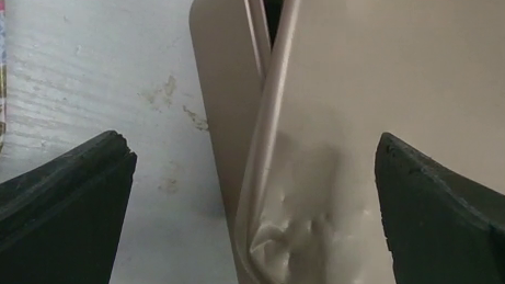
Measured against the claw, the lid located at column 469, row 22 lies right.
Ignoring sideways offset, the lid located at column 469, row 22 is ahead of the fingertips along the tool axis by 5.4 centimeters.
